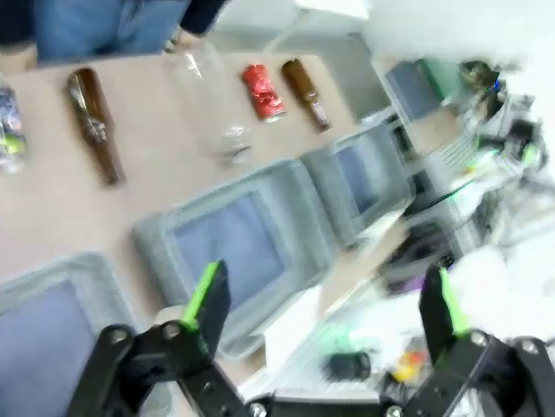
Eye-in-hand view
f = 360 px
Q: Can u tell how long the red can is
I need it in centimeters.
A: 13.2cm
